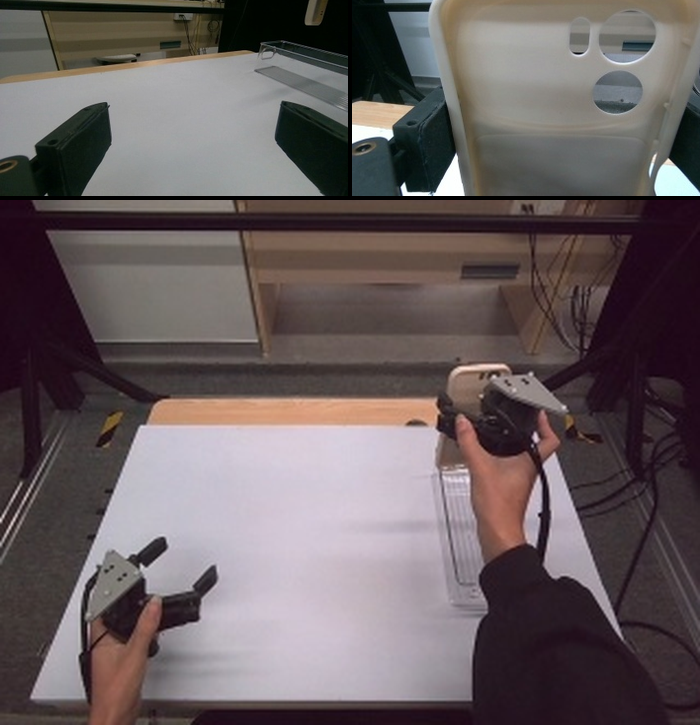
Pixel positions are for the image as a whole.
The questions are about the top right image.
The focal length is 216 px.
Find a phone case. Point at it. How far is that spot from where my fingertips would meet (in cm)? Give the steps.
Where the fingertips would meet: at (553, 89), depth: about 11.2 cm
Phone case: at (540, 107), depth: about 7.6 cm
Ahead = object depth - fingertip depth = 7.6 - 11.2 = -3.6 cm
Right of the fingertips: about -0.7 cm
Down from the fingertips: about 0.4 cm
Distance = sqrt(ahead^2 + right^2 + down^2) = sqrt((-3.6)^2 + (-0.7)^2 + 0.4^2) = 3.7 cm
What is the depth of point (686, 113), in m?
0.072
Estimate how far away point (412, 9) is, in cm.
109.8
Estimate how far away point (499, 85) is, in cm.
7.3
